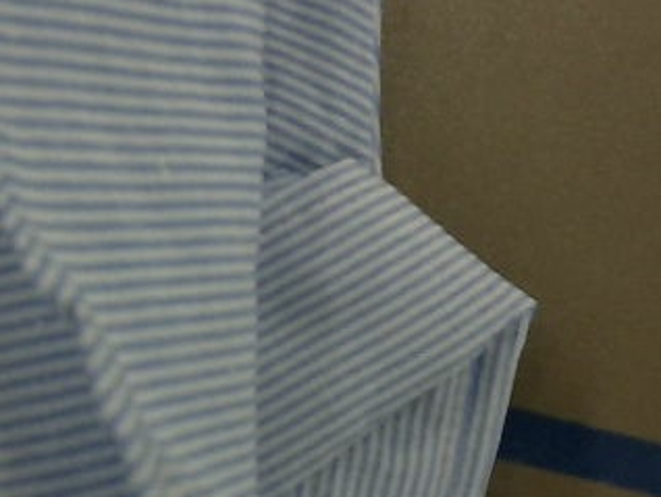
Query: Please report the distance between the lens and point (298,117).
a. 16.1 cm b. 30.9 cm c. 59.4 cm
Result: a. 16.1 cm
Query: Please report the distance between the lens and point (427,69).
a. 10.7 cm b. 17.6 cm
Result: b. 17.6 cm
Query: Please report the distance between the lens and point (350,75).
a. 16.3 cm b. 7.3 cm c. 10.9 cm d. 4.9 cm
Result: a. 16.3 cm
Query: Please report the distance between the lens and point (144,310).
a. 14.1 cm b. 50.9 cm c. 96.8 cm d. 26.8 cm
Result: a. 14.1 cm
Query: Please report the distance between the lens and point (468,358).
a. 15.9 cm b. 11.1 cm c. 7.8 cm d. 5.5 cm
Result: a. 15.9 cm
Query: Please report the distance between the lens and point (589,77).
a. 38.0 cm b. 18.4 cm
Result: b. 18.4 cm
